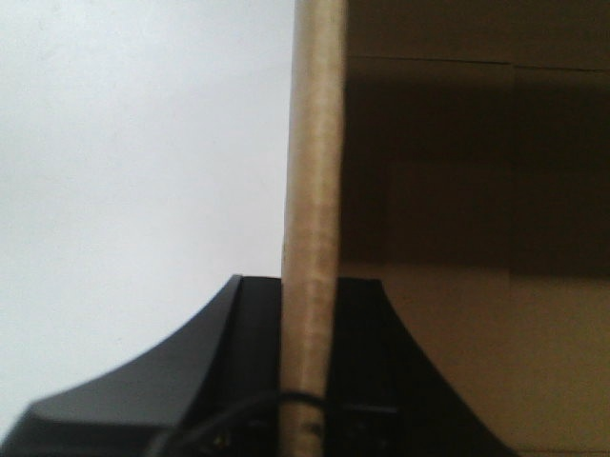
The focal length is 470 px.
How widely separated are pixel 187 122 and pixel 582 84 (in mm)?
287

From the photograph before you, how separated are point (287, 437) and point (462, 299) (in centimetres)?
27.3

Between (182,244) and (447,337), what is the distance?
0.635ft

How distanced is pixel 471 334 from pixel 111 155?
10.99 inches

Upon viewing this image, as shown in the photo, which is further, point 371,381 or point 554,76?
point 554,76

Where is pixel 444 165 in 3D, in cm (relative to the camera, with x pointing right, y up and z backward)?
(10.5, 2.9, -33.1)

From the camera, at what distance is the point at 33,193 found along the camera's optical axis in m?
0.33

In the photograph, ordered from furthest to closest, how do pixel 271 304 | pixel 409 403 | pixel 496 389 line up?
pixel 496 389 → pixel 271 304 → pixel 409 403

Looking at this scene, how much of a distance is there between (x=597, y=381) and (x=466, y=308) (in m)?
0.10

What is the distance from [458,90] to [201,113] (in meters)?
0.18

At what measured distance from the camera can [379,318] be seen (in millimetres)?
97

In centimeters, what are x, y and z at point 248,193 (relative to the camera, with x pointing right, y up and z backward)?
(-3.3, 0.9, -33.8)

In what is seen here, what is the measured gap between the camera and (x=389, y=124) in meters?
0.33

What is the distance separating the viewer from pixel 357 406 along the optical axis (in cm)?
7.2

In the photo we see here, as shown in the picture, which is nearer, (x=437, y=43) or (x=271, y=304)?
(x=271, y=304)

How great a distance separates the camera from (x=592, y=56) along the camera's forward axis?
0.34m

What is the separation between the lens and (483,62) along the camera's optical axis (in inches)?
13.36

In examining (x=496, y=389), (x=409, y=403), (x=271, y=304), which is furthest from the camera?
(x=496, y=389)

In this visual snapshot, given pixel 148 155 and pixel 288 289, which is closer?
pixel 288 289

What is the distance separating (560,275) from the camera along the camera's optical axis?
32.9 centimetres

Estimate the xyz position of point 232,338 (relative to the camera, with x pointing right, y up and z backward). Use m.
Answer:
(-0.012, -0.025, -0.090)

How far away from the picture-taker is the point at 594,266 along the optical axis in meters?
0.33

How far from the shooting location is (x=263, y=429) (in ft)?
0.25
